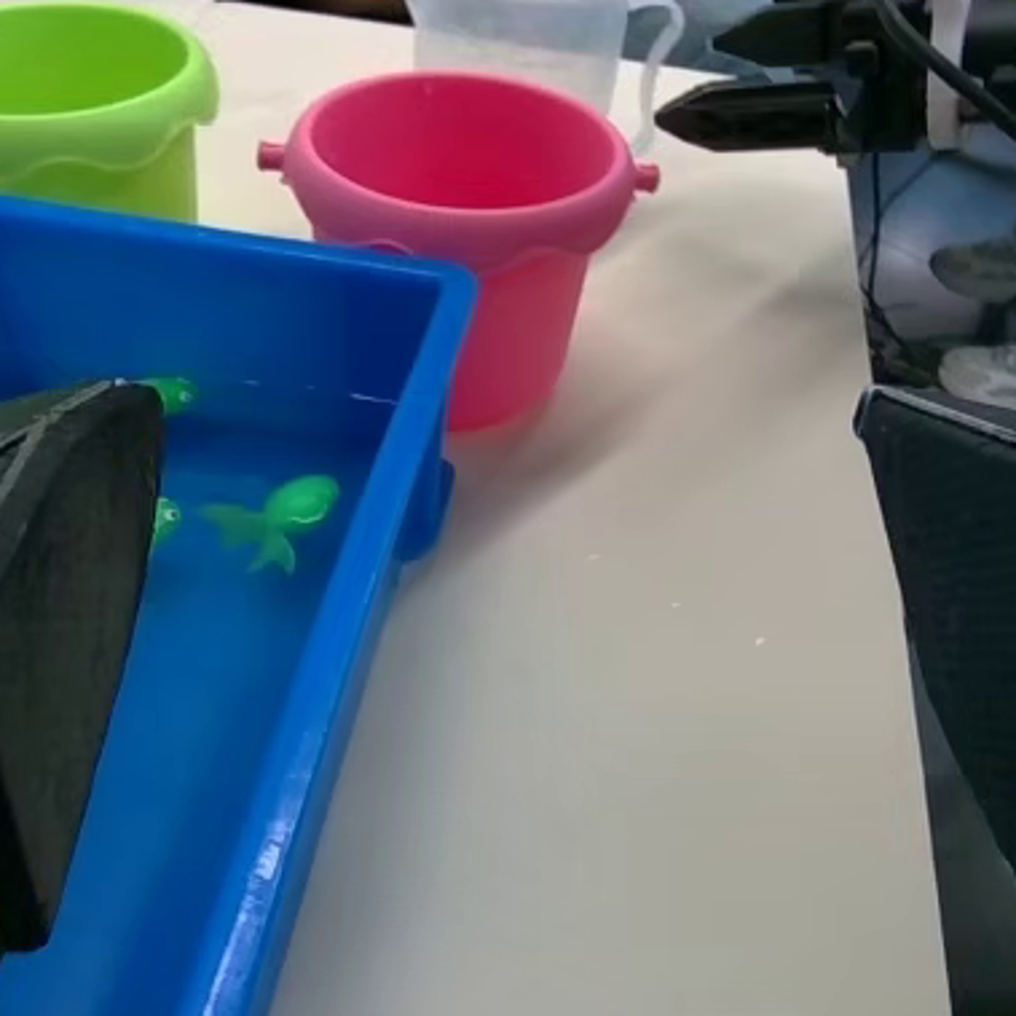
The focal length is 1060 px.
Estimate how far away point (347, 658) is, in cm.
20.7
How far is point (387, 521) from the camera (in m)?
0.233
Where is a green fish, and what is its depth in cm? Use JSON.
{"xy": [298, 508], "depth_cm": 31.0}
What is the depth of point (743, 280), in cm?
44.9
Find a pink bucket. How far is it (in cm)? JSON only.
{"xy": [499, 178], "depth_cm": 39.4}
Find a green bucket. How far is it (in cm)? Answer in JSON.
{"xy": [100, 138], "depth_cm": 34.2}
